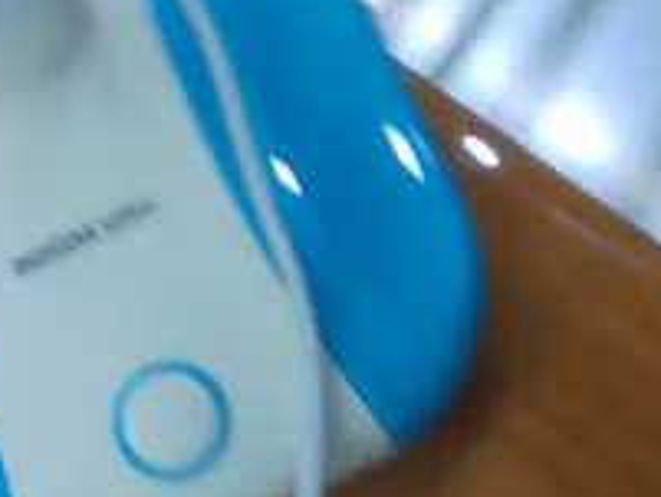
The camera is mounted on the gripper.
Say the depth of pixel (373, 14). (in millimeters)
362

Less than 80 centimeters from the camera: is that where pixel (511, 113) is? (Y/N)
Y

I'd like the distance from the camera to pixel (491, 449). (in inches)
14

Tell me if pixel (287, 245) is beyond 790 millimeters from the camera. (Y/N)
N

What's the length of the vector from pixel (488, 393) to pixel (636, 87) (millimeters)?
89

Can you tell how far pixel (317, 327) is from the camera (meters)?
0.33

